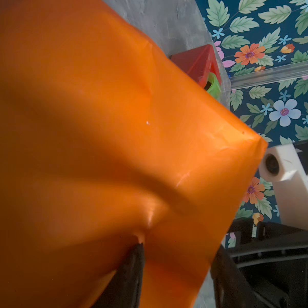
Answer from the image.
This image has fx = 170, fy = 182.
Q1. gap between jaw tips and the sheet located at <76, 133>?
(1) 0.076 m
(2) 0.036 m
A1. (1) 0.076 m

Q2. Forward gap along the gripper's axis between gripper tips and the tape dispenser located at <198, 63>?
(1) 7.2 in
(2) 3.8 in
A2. (1) 7.2 in

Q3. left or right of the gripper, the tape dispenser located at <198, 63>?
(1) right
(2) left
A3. (1) right

